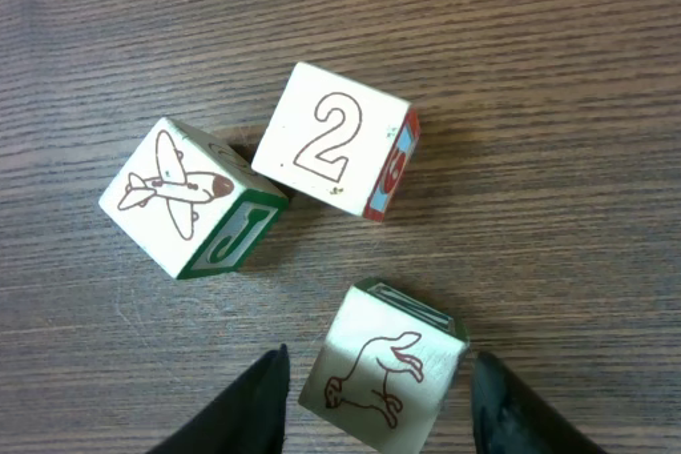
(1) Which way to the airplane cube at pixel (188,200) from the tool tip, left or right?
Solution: From what I can see, left.
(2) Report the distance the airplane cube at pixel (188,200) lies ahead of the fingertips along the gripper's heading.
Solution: Close to 2.5 cm.
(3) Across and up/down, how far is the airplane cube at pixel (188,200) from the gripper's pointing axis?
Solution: The gripper should go 4.7 cm left and 3.0 cm up.
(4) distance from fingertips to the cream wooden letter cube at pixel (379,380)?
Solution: I estimate 1.3 cm.
